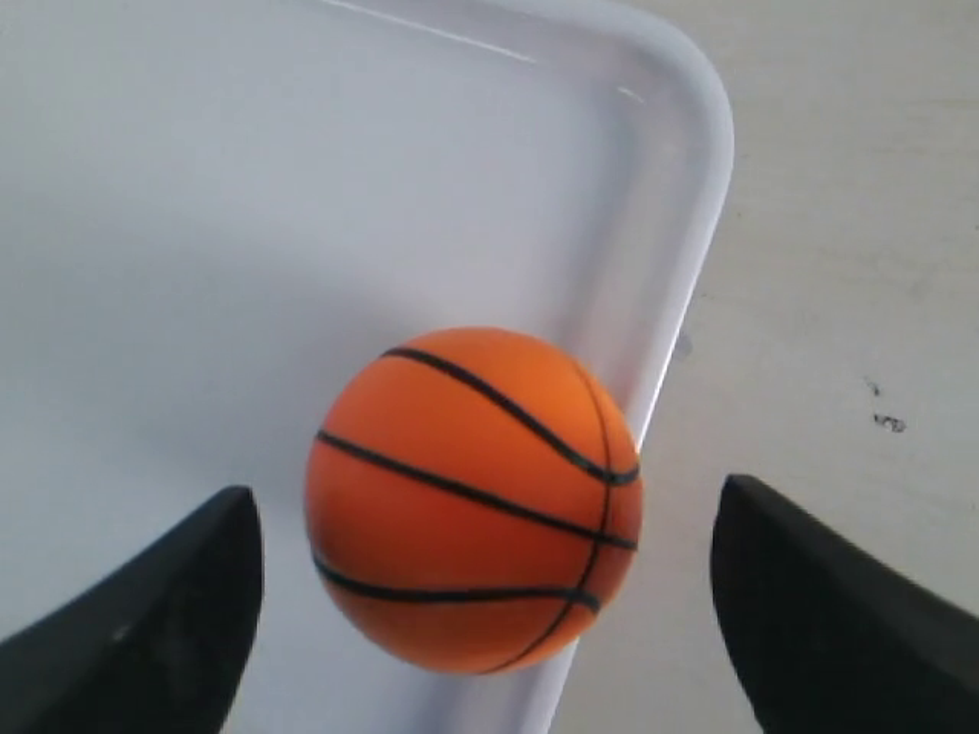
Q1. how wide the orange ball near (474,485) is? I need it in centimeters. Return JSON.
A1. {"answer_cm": 5.3}

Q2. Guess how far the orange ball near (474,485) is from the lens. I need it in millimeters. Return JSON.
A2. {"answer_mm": 109}

